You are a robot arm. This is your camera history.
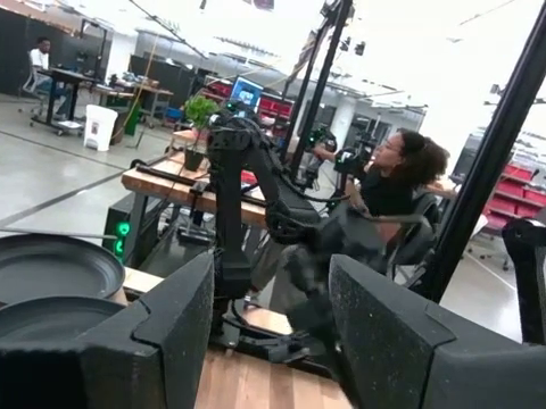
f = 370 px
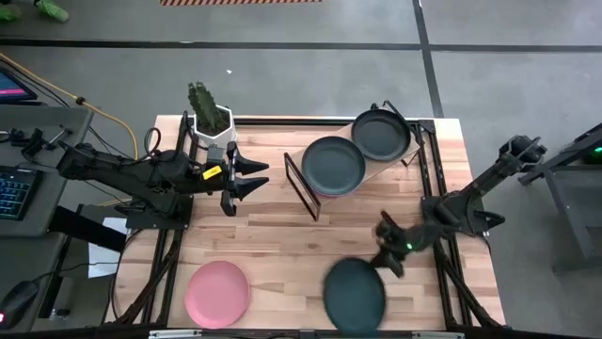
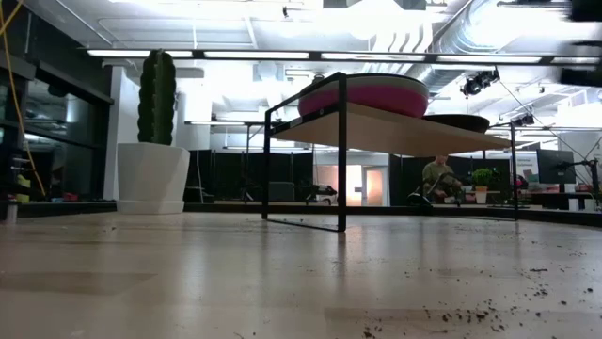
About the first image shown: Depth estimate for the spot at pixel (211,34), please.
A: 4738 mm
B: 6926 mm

A

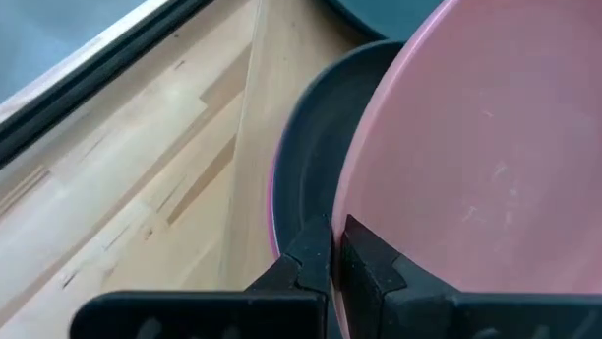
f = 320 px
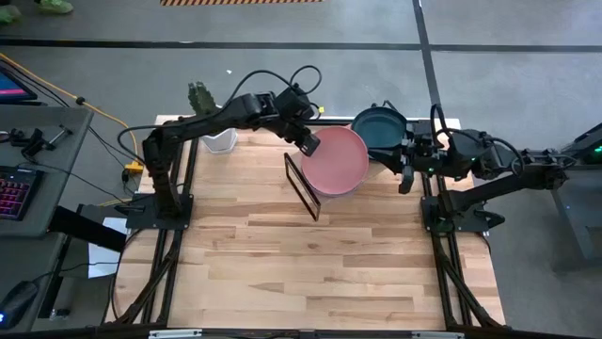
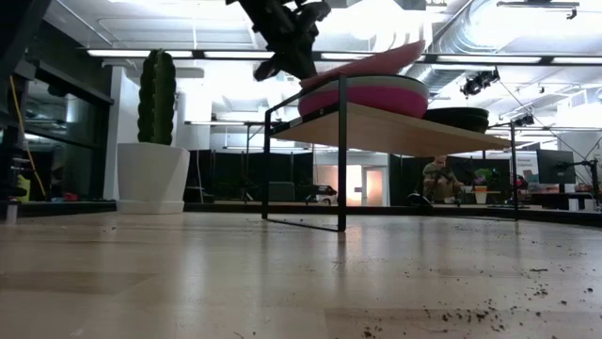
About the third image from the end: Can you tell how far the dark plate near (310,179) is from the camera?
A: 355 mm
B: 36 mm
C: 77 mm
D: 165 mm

D

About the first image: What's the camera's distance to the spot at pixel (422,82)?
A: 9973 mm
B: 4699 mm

B

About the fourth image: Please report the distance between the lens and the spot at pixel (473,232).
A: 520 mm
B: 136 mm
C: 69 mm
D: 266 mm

B

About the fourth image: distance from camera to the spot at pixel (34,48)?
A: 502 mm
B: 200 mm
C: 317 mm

C

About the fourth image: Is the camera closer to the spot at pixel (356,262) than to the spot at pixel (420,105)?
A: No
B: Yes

B

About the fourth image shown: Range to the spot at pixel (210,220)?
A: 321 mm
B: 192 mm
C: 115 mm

A

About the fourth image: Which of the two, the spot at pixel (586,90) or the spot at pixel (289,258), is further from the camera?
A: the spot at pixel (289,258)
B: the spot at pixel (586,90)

B

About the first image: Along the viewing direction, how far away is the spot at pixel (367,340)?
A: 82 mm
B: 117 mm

A

